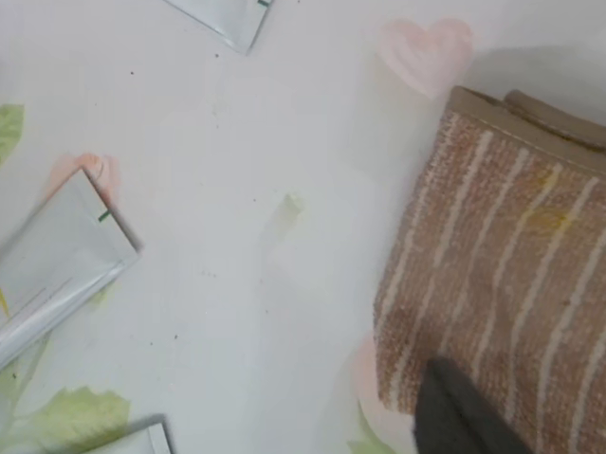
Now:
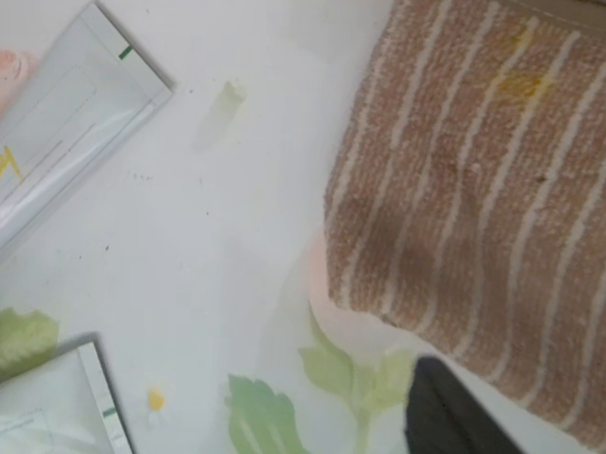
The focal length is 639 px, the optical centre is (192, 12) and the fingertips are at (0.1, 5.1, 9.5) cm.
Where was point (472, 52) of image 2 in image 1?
[505, 190]
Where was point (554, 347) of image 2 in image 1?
out of view
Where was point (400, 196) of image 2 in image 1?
[441, 309]
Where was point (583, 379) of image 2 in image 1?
out of view
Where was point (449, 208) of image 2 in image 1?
[484, 324]
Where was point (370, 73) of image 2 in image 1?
[415, 199]
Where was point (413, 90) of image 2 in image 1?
[454, 219]
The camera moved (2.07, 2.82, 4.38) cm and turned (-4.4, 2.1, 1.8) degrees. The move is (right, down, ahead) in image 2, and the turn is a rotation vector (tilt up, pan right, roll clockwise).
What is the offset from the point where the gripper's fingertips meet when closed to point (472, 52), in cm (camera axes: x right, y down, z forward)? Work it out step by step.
In image 1: (505, 190)
Lens distortion: small, but non-square pixels can throw off triangulation
Depth ≈ 21.2 cm
Right of the camera = (x - centre x) × depth / focal length = (472 - 192) × 21.2 / 639 = 9.3 cm
Down from the camera = (y - centre y) × depth / focal length = (52 - 12) × 21.2 / 639 = 1.3 cm
From the fingertips = (right, down, depth) - fingertips = (9.3, 1.3, 21.2) - (0.1, 5.1, 9.5) = (9.2, -3.8, 11.7) cm
Between the fingers? no
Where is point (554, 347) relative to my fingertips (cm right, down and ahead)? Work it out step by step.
In image 1: out of view, so can't triangulate
Depth ≈ 20.6 cm
Right of the camera ≈ 11.7 cm
Down from the camera ≈ 10.1 cm
From the fingertips = (right, down, depth) - fingertips = (11.7, 10.1, 20.6) - (0.1, 5.1, 9.5) = (11.6, 5.0, 11.1) cm
Between the fingers? no
